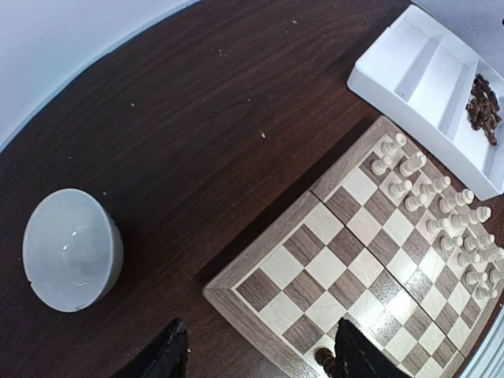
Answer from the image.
(1) In the left-right direction, how far is the pale cream chessmen at (x=417, y=161) from the fingers, in centimeters? Format: JSON Positive means right.
Solution: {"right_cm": 16.1}
(2) Robot, how far are your fingertips from the white bowl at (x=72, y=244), in centimeters? Format: JSON
Solution: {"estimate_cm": 24.9}
(3) You're trying to reach the white rectangular two-compartment plastic tray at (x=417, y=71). Move left or right? Format: JSON
Solution: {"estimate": "right"}
(4) Give the depth of the white rectangular two-compartment plastic tray relative to the camera. (in centimeters) Format: JSON
Solution: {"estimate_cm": 34.5}
